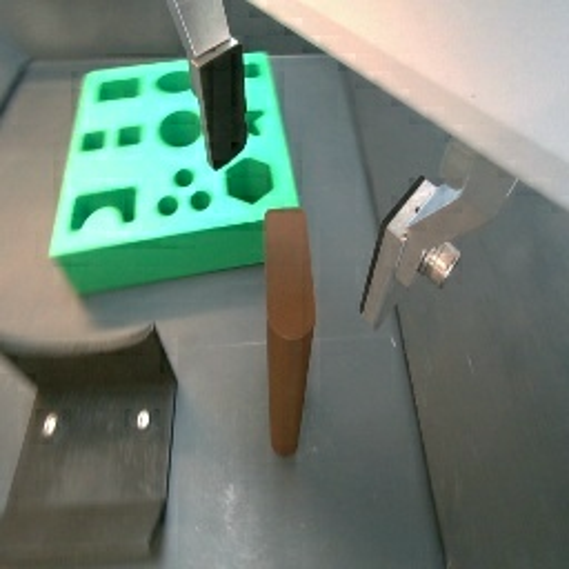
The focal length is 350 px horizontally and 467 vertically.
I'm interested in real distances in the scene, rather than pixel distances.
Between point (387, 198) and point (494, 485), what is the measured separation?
23.0cm

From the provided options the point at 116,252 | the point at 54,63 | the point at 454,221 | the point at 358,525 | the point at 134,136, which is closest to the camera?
the point at 454,221

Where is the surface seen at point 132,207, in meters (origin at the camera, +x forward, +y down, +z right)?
(0.359, -0.060, -0.151)

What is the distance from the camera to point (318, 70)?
532 millimetres

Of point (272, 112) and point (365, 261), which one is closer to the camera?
point (365, 261)

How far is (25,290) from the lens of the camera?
1.146 feet

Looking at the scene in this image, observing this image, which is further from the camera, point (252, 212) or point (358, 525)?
point (252, 212)

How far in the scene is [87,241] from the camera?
31.4 cm

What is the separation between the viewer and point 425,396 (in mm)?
287

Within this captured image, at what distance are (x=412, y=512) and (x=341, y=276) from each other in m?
0.172

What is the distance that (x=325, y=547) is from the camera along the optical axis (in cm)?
25.3

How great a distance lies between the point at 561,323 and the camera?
9.05 inches

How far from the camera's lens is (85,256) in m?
0.315

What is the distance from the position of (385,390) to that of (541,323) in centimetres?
12.1

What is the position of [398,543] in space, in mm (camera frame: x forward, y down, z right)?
(254, 144, 90)

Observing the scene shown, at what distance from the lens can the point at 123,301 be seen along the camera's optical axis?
0.345 metres

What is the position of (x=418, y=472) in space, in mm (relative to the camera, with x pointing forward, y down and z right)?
(276, 113, 113)

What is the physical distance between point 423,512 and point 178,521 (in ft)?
0.610

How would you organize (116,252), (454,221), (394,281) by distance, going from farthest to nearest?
1. (116,252)
2. (394,281)
3. (454,221)

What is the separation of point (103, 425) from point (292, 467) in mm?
157

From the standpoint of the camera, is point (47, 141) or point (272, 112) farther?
point (47, 141)

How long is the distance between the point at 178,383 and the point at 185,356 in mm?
20

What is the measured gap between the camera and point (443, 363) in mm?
284
